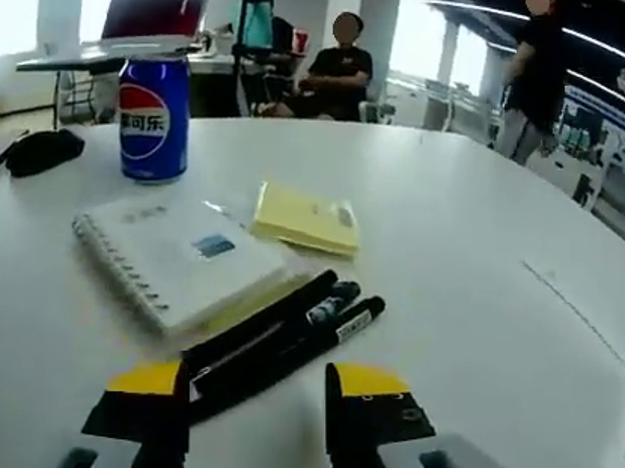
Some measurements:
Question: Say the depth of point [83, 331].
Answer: 12.4 cm

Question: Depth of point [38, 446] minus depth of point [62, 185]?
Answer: -15.6 cm

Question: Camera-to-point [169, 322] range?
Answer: 12.2 cm

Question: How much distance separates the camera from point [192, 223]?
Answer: 18.6 cm

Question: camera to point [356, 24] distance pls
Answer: 186.0 cm

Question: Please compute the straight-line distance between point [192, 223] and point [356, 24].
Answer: 224.6 cm

